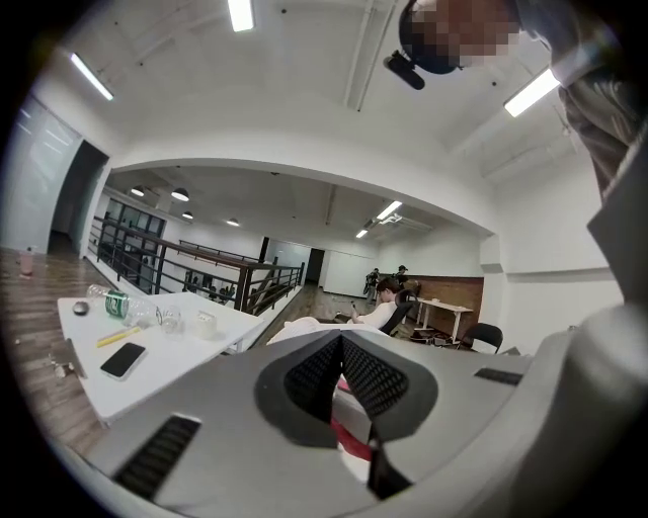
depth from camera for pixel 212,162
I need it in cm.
Roughly 146.6 centimeters

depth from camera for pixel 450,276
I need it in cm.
Roughly 300.9 centimeters

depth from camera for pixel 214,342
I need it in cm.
Roughly 39.3 centimeters

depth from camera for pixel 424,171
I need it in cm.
Roughly 170.2 centimeters

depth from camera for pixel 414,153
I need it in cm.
Roughly 171.6 centimeters

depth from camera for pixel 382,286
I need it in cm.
Roughly 154.0 centimeters

